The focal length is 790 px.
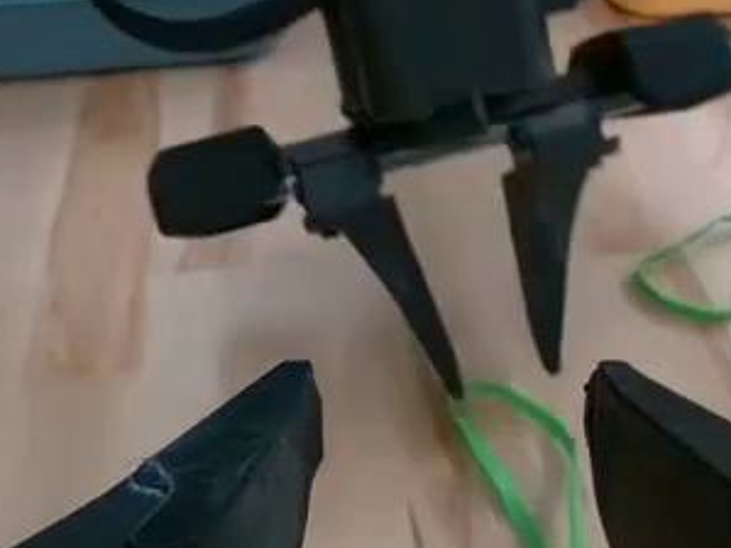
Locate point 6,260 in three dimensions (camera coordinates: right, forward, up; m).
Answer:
(-0.149, 0.334, 0.006)

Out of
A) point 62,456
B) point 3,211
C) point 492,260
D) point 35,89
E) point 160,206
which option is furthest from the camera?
point 35,89

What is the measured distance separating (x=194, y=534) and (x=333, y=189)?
0.609ft

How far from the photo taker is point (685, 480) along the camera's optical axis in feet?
0.254

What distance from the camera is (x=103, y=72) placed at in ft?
1.411

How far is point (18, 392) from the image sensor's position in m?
0.288

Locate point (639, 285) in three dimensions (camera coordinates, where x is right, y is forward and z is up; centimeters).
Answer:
(10.9, 31.3, -0.4)

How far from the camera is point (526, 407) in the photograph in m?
0.276

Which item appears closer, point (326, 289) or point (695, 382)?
point (695, 382)

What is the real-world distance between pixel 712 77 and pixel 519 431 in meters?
0.129

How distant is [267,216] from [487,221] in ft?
0.417

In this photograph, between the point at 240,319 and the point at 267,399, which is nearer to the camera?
the point at 267,399

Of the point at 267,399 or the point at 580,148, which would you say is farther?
the point at 580,148

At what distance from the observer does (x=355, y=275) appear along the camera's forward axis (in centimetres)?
32.2

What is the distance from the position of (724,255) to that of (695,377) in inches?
2.68

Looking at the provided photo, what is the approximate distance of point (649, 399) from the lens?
9.1cm

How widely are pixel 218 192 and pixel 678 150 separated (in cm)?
23.6

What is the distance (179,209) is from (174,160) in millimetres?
15

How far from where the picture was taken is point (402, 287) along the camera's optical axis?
25.4 centimetres

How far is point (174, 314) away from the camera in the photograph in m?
0.311

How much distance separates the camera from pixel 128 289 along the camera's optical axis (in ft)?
1.053

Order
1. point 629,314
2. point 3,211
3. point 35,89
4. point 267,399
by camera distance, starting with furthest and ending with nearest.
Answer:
point 35,89 > point 3,211 > point 629,314 > point 267,399

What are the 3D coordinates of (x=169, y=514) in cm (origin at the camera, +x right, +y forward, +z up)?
(-1.6, 6.5, -1.9)
